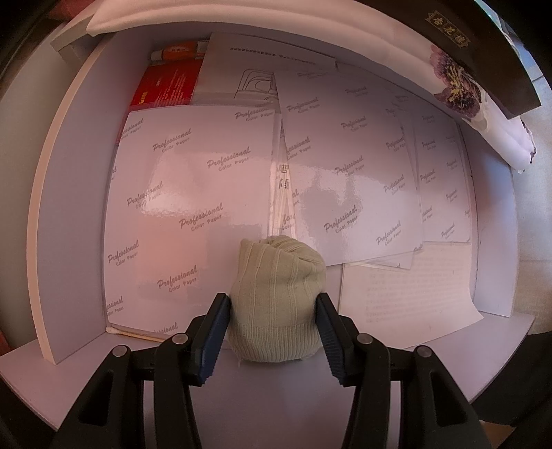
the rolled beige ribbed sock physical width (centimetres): 4.7
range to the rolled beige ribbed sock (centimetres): 10.7
